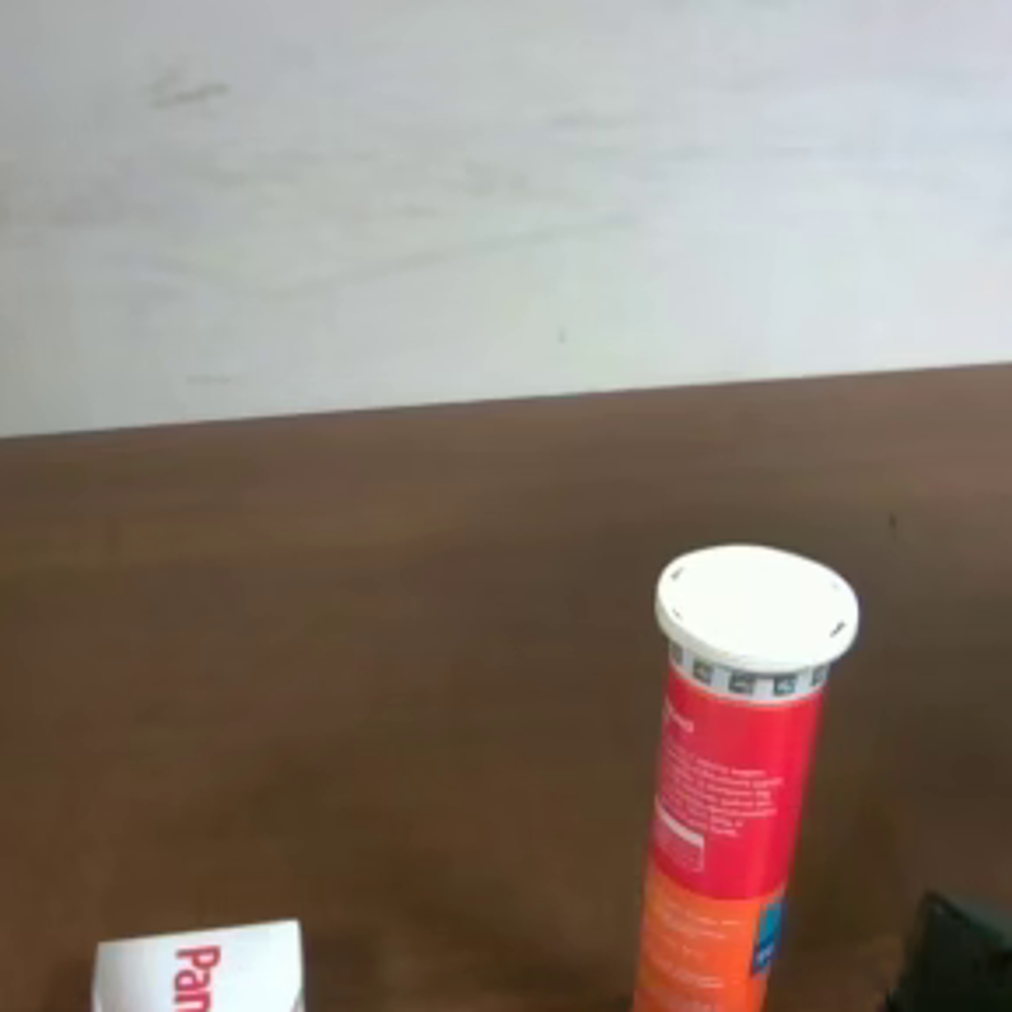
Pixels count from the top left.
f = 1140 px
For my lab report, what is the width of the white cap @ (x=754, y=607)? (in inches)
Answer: 1.3 inches
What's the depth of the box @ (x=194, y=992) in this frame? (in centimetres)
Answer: 26.2 centimetres
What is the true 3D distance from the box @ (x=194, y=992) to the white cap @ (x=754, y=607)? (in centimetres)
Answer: 15.4 centimetres
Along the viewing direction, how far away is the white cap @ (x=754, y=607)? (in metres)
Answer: 0.200 metres
